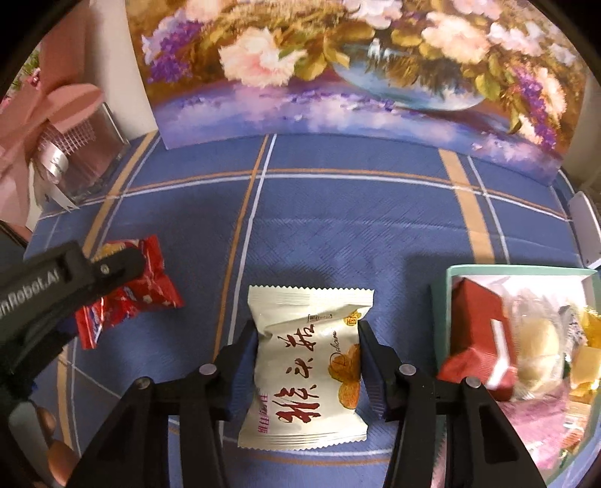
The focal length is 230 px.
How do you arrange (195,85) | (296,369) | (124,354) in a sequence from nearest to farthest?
(296,369), (124,354), (195,85)

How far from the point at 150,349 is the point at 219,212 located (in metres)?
0.13

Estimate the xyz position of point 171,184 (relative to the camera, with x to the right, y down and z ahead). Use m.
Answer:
(-0.148, -0.089, 0.216)

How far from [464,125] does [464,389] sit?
10.34 inches

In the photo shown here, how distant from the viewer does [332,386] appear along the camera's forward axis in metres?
0.10

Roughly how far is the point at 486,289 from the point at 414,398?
110mm

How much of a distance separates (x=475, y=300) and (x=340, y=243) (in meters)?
0.10

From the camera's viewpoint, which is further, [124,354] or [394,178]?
[394,178]

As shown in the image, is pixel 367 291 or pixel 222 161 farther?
pixel 222 161

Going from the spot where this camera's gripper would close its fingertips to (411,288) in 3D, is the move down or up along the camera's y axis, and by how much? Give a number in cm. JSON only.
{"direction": "up", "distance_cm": 1.9}

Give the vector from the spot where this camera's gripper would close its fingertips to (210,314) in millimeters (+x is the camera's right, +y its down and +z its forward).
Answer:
(-69, 0, 26)

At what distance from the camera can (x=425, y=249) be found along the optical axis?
163 millimetres

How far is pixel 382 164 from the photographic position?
0.20 metres

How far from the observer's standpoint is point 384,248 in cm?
16.6

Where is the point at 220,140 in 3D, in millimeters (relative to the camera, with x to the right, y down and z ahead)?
(-101, -151, 239)

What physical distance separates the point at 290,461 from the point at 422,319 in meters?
0.13

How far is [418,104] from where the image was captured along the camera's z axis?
0.18 metres

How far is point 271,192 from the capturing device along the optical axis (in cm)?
19.5

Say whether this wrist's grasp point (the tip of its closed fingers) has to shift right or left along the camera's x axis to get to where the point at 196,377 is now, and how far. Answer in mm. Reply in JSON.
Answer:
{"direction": "left", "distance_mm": 41}

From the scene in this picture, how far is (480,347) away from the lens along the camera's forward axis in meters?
0.09

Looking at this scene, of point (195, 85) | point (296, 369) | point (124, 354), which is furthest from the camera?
point (195, 85)

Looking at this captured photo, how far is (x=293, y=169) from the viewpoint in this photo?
20.5 centimetres

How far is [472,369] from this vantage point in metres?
0.09

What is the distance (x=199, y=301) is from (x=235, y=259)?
4.2 cm

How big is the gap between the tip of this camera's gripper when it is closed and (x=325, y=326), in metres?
0.03

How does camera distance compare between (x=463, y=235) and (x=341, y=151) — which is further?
(x=341, y=151)

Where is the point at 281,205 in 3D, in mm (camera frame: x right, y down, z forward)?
(-19, -49, 188)
